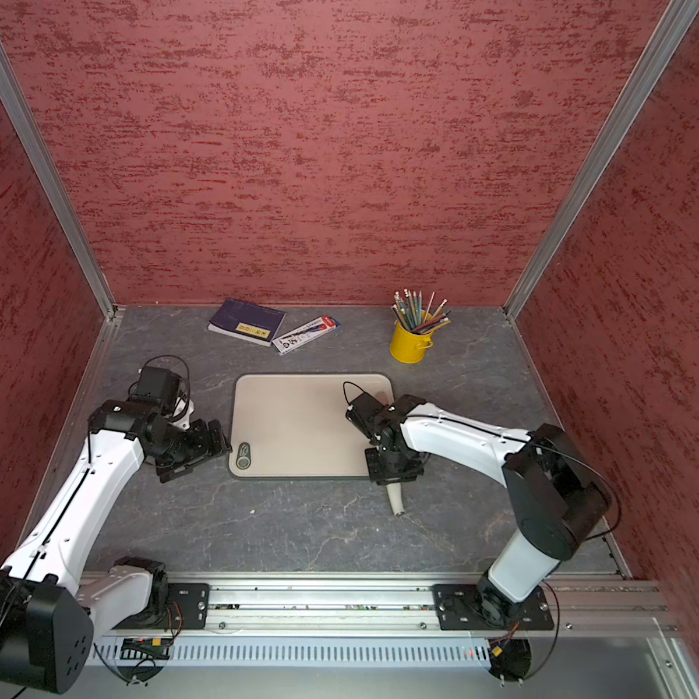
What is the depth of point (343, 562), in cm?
80.6
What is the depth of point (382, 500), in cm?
88.2
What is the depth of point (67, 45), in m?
0.766
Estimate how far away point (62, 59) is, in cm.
78.3
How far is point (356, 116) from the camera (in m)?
0.852
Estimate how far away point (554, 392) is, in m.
1.086
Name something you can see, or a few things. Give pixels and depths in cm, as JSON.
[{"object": "dark purple book", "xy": [242, 321], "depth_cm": 118.7}]
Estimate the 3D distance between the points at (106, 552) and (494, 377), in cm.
97.8
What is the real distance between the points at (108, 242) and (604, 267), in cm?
117.9
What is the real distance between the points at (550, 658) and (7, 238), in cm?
123.4
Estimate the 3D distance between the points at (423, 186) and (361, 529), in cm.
76.2
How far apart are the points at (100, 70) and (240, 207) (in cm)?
37.4
